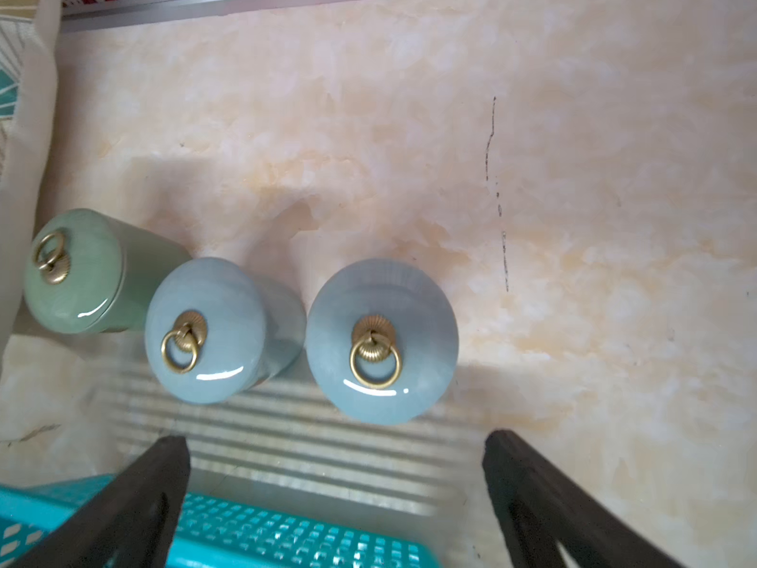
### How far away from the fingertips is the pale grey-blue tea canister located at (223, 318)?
about 11.4 centimeters

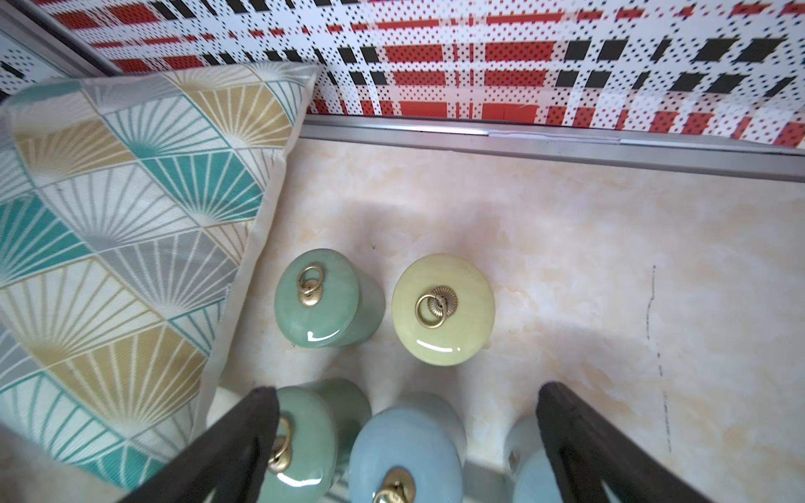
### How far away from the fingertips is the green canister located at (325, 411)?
about 15.4 centimeters

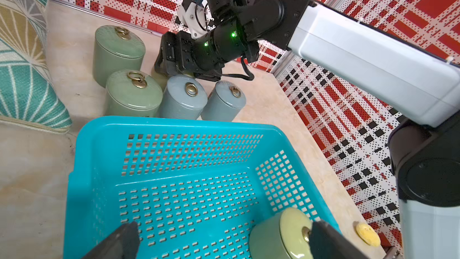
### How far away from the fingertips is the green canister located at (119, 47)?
about 33.6 centimeters

